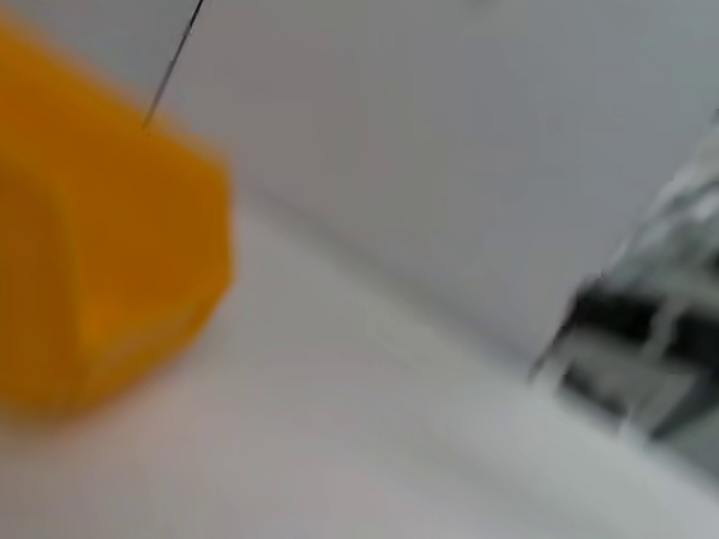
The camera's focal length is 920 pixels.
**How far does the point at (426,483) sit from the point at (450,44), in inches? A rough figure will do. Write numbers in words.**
fourteen inches

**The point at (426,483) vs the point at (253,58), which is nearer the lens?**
the point at (426,483)

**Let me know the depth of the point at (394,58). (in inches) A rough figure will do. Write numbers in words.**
thirty inches

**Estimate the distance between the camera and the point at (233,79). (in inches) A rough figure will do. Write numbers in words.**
thirty-one inches

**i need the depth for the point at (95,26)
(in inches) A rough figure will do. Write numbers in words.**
twenty-nine inches

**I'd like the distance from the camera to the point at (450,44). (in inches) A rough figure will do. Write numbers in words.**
thirty inches

